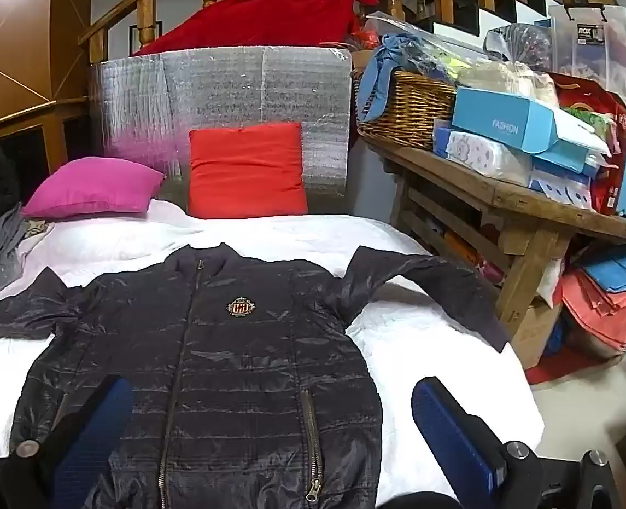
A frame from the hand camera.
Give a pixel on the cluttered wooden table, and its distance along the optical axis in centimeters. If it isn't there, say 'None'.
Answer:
(537, 203), 58.1 cm
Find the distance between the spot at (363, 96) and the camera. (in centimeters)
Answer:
Depth: 85.1 cm.
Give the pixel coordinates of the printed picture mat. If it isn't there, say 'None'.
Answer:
None
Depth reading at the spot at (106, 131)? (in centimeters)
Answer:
Roughly 108.0 cm from the viewpoint.
